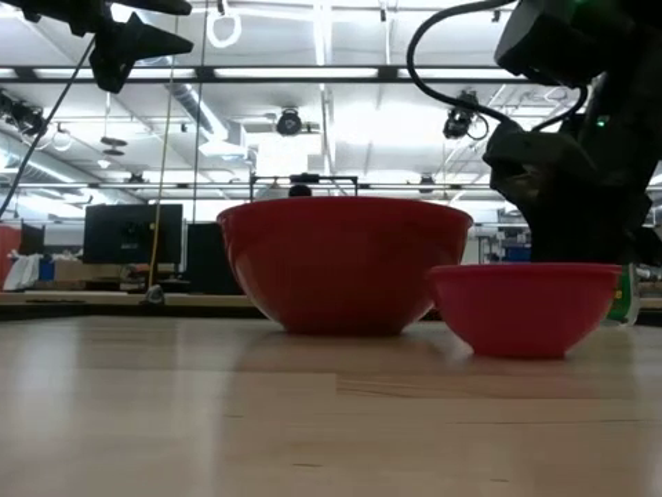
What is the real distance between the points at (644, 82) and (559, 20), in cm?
7.2
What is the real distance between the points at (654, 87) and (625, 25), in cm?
4.4
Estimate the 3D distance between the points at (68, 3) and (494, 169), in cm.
39.2
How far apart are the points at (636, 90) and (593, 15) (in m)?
0.056
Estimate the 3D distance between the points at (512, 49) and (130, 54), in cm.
35.6
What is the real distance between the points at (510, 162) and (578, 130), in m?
0.092
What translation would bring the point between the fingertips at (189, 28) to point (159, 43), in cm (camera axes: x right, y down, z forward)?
-3.4, 0.9, 1.2
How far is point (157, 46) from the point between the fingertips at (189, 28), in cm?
3.8
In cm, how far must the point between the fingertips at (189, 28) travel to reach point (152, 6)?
4.1
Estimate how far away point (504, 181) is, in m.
0.298
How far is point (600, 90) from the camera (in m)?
0.312
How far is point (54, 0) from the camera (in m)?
0.399
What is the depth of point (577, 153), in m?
0.240
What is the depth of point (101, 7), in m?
0.426
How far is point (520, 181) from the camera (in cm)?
35.1
